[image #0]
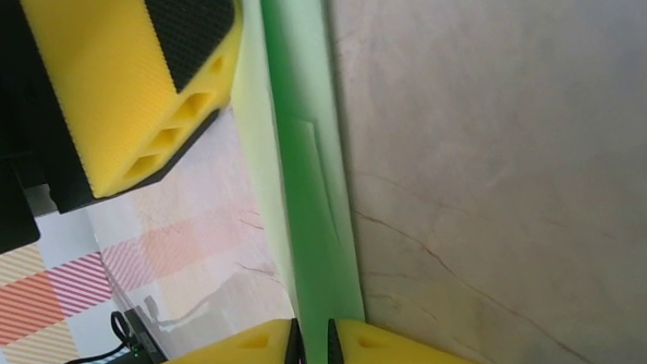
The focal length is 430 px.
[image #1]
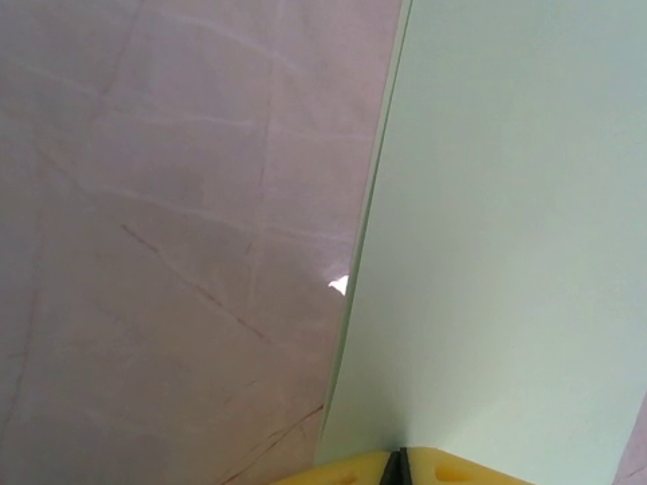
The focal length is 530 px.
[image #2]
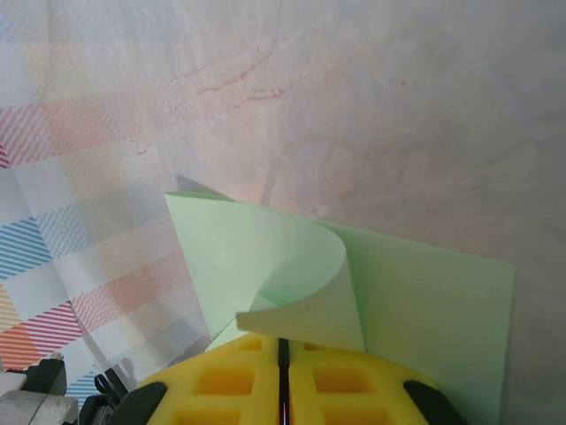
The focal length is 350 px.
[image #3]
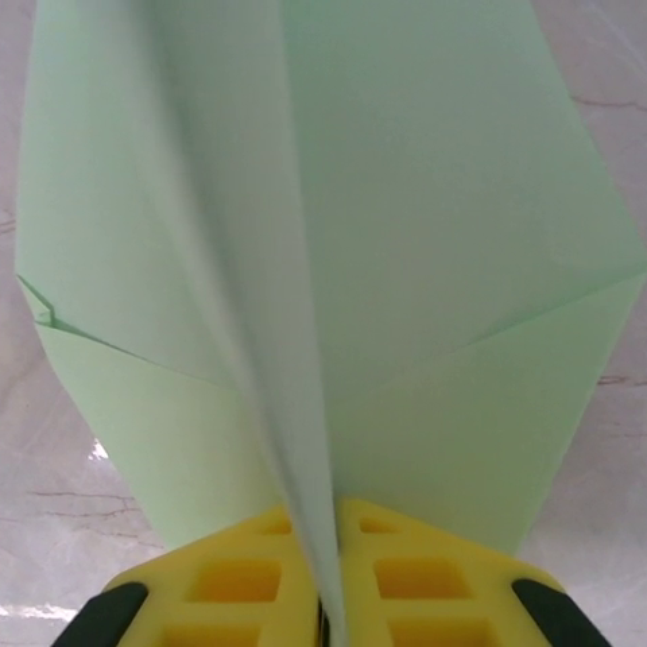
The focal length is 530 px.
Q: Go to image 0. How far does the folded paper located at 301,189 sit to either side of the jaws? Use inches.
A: About 0.1 inches left.
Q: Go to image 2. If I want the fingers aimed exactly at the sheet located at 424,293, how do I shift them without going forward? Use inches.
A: 0.9 inches right and 1.4 inches up should do it.
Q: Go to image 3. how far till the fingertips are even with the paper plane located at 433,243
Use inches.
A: 0.3 inches.
